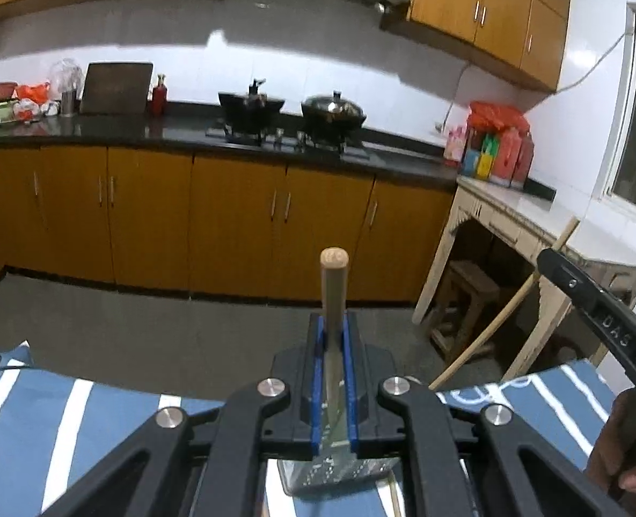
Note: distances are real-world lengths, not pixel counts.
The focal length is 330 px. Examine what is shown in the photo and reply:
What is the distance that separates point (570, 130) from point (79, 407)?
2343 mm

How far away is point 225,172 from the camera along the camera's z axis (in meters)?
1.245

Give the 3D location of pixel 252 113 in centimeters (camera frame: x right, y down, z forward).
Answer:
(-29.2, -63.0, 132.0)

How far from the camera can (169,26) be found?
1321 millimetres

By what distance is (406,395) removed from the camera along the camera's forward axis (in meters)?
0.070

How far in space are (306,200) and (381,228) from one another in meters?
0.383

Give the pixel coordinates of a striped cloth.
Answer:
(39, 424)

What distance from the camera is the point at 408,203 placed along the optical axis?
145.9 cm

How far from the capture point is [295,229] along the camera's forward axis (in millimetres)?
1430

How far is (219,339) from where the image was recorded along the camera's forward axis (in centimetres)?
134.1

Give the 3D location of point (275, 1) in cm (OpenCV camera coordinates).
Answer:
(-24.7, -136.9, 136.5)

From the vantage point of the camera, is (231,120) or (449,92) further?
(449,92)

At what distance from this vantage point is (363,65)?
1622 mm

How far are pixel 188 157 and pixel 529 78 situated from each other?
6.435 ft

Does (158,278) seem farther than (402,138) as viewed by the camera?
No

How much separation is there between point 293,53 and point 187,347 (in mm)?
1550

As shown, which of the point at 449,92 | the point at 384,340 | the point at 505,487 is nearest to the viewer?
the point at 505,487

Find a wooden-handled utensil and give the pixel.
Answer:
[333,279]

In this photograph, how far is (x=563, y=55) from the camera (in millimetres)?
1361
